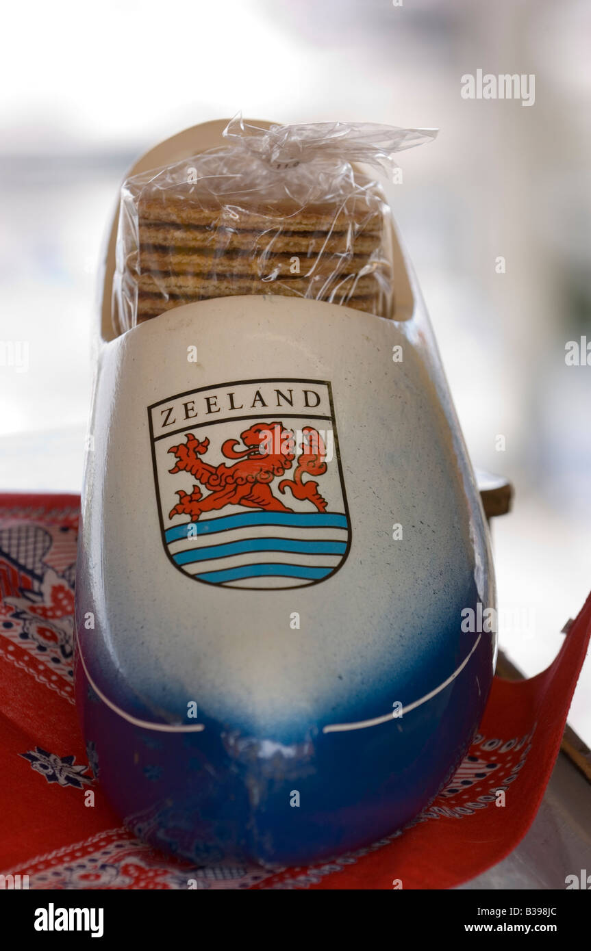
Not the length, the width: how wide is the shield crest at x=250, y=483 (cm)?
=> Looks like 5.7cm.
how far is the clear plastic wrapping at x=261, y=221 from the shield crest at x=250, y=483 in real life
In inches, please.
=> 4.2in or so.
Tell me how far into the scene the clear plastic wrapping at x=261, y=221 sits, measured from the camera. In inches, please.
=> Roughly 20.1in from the viewpoint.
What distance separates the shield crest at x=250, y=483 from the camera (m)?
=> 0.452m or so.
